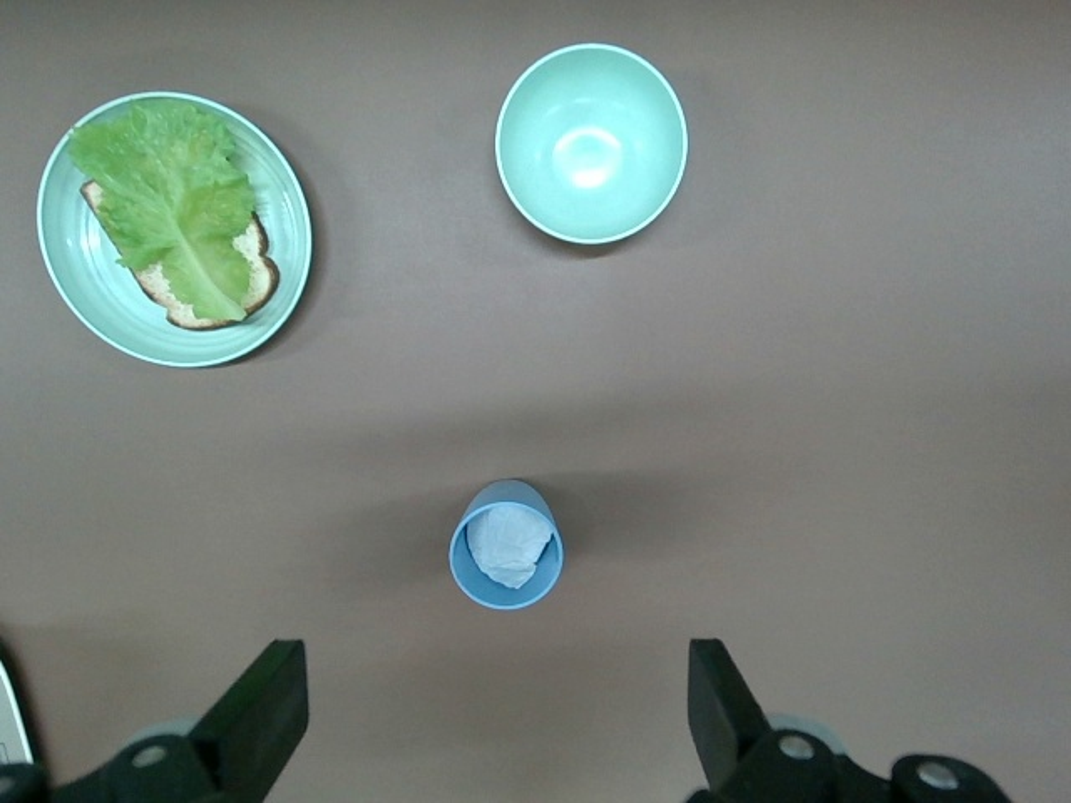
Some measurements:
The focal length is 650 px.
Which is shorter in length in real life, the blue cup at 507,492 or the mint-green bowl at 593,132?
the blue cup
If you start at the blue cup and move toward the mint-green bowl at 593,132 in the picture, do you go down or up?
up
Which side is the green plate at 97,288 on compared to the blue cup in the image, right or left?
left
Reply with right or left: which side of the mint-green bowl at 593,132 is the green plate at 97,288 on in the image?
left
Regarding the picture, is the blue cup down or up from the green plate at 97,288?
down
